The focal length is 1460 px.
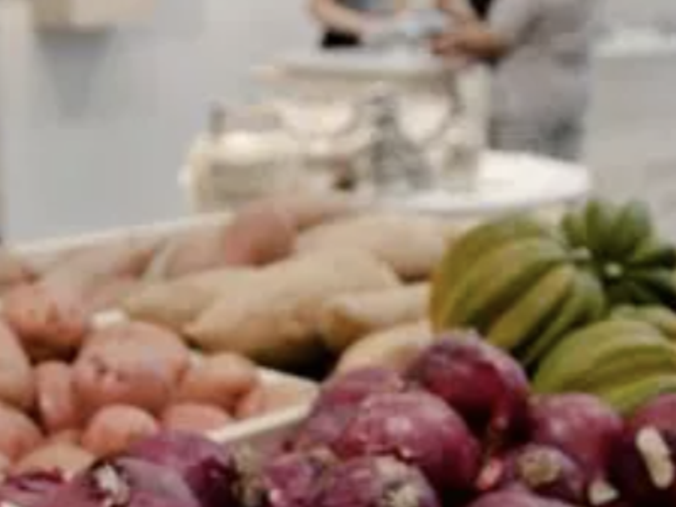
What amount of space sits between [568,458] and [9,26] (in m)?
4.33

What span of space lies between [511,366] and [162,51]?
4606 mm

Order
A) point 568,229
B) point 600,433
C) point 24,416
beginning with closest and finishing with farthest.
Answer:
1. point 600,433
2. point 24,416
3. point 568,229

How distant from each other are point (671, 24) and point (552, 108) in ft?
5.00

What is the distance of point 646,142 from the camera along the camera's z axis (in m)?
4.91

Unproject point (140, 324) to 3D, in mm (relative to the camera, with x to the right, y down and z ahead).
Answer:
(-202, 73, 1497)

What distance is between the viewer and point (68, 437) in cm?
133

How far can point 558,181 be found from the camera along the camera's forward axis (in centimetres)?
292

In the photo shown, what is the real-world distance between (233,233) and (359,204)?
0.87 ft

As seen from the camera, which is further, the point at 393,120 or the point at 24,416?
the point at 393,120

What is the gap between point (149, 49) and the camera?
5548mm

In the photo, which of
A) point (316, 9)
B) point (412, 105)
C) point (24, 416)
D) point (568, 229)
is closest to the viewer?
point (24, 416)

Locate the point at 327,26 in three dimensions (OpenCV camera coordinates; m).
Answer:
(-0.04, -0.79, 5.11)

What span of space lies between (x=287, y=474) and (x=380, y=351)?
0.46 metres

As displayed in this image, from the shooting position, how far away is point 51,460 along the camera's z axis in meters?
1.23

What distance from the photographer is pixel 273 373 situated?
1542 millimetres

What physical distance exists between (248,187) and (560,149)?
1893mm

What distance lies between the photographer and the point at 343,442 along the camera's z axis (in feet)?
3.44

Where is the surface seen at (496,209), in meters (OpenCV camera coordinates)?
(0.29, -0.08, 2.68)

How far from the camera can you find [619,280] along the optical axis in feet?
5.01

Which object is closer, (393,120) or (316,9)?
(393,120)

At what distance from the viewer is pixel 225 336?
1584 millimetres

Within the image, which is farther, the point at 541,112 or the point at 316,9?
the point at 316,9
